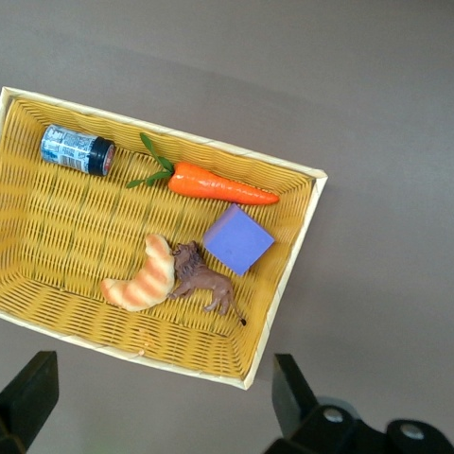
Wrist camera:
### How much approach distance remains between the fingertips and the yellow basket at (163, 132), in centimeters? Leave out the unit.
27.1

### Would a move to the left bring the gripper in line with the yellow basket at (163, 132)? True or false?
true

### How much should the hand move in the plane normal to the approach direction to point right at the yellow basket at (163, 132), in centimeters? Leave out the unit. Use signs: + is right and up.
(-2.1, 13.8)

